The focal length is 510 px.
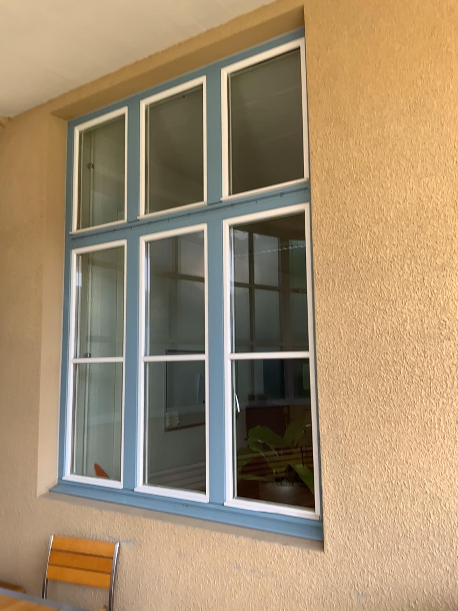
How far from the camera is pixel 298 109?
3506mm

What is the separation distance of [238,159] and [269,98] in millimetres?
1007

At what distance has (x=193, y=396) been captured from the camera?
14.6 feet

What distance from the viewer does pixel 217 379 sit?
2709mm

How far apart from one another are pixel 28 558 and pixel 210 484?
54.5 inches

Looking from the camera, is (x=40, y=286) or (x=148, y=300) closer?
(x=40, y=286)

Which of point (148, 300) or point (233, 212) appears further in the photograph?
point (148, 300)

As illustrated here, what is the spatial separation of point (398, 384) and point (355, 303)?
379 mm

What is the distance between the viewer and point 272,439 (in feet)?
8.73

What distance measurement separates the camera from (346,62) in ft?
7.60

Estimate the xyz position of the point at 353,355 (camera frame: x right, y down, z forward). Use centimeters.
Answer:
(53, 24, 217)

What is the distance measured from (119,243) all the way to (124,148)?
0.62 metres

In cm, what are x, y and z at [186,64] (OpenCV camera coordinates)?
(-24, -135, 294)

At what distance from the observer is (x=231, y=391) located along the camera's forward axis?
2729 mm

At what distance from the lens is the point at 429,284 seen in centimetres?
203

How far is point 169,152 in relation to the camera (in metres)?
4.31

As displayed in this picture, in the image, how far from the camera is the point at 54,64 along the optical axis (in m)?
3.04

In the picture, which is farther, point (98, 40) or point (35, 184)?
point (35, 184)

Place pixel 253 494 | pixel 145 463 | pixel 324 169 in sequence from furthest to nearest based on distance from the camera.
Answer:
pixel 145 463 > pixel 253 494 > pixel 324 169

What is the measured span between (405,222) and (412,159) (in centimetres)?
26

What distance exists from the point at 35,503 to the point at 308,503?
1.78 metres

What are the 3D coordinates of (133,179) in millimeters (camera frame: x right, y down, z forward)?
(-592, -751, 3195)

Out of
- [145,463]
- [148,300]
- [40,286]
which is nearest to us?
[145,463]
